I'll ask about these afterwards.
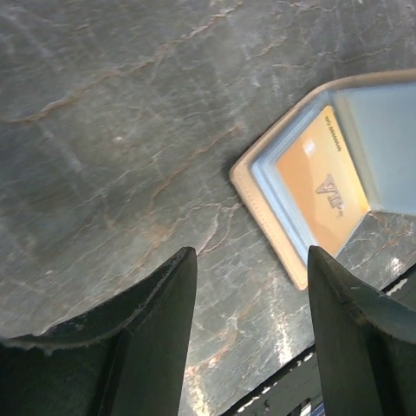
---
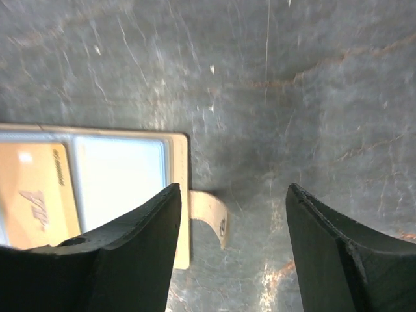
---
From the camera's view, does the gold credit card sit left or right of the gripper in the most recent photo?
left

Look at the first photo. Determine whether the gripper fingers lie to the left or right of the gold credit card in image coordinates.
left

